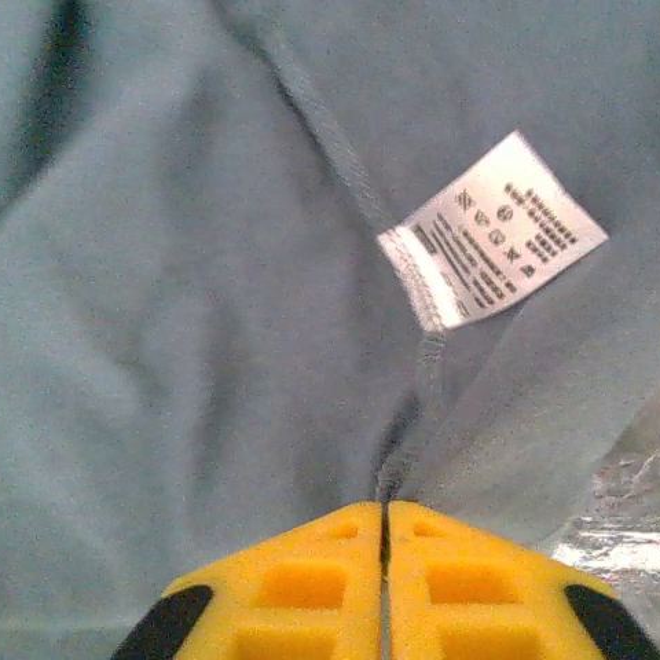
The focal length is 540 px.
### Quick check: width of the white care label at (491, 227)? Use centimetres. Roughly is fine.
5 centimetres.

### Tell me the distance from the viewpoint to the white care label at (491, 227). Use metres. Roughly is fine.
0.13 metres.

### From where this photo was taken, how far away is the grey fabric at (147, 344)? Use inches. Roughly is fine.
6 inches.

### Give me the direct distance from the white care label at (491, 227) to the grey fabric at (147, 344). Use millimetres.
97 millimetres.

